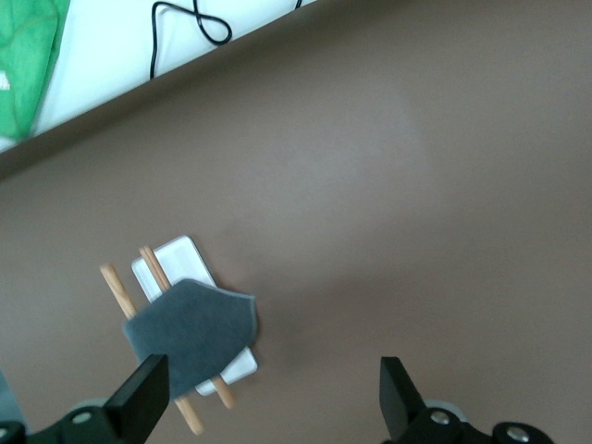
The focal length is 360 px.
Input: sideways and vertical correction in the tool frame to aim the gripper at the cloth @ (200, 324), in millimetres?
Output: Go 121 mm to the left and 95 mm down.
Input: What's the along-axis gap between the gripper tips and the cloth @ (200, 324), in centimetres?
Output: Roughly 30.2 cm.
